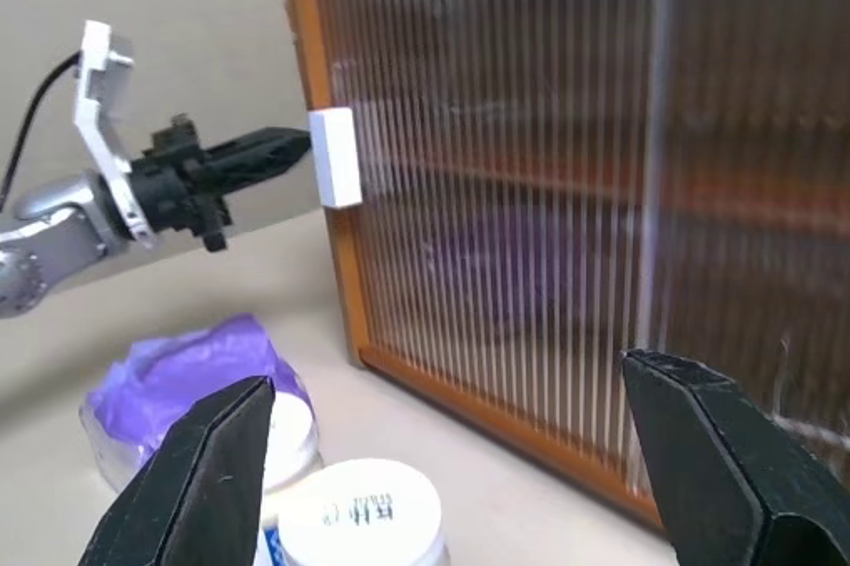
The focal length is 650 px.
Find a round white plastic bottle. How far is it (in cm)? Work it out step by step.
Pixel: (363, 543)
Opposite edges: (284, 553), (445, 541)
Apparent size = √((445 - 284)² + (553 - 541)²) = 161 px
True size ≈ 4.9 cm
Depth = focal length · true size / apparent size = 650 · 4.9 / 161 = 19.8 cm
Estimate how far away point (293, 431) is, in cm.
25.8
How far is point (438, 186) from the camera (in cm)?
35.5
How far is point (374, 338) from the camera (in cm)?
45.8
